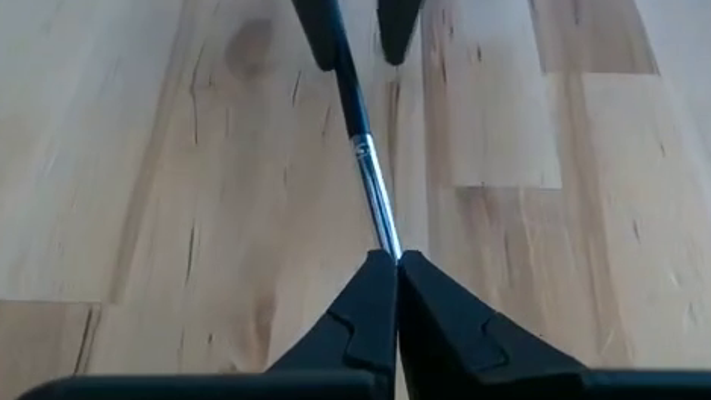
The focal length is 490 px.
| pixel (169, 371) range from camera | 13.0 cm. |
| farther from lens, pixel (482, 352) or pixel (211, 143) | Pixel (211, 143). |
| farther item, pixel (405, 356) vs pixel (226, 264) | Pixel (226, 264). |
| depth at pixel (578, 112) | 17.0 cm. |
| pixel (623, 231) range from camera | 14.9 cm. |
